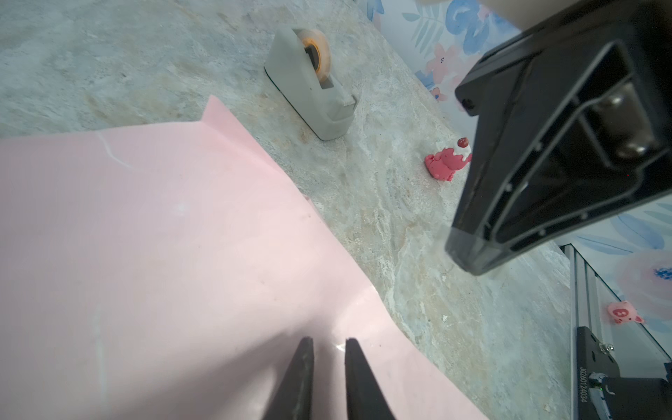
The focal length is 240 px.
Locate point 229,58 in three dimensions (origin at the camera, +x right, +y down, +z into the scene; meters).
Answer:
(-0.114, -0.163, 0.264)

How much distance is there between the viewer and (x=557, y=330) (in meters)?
0.334

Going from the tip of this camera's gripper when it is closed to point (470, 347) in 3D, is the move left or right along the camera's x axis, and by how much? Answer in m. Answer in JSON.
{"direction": "right", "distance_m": 0.144}

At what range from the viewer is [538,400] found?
0.839 feet

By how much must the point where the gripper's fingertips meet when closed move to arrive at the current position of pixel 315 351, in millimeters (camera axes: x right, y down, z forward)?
(-8, 14, 22)

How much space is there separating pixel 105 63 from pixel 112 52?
14 millimetres

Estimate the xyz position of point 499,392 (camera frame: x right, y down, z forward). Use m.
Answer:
(0.169, 0.167, 0.235)

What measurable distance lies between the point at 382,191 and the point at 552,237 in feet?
0.643

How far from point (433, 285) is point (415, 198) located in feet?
0.351

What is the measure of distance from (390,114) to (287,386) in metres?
0.387

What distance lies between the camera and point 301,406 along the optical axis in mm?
63

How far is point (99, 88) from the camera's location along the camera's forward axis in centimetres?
18.2

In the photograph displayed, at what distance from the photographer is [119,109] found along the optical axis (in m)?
0.182

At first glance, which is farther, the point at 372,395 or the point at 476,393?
the point at 476,393

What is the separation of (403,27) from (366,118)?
1.180 feet

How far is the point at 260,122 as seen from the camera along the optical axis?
0.802 ft

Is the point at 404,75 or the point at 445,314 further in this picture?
the point at 404,75

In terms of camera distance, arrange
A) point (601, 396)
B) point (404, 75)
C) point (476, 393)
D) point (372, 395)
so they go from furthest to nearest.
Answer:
point (404, 75), point (601, 396), point (476, 393), point (372, 395)

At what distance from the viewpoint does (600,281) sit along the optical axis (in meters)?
0.478

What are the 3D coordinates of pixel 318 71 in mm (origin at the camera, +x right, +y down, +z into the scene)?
(-14, -146, 259)

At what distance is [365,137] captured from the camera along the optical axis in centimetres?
32.2

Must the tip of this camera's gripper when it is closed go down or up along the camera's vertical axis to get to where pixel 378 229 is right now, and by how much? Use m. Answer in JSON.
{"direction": "up", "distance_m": 0.035}

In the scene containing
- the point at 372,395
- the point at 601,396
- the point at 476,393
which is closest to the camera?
the point at 372,395

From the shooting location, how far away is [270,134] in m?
0.243

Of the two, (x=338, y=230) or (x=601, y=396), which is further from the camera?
(x=601, y=396)

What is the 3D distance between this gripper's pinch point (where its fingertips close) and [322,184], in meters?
0.171

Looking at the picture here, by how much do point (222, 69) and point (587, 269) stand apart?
2.355 feet
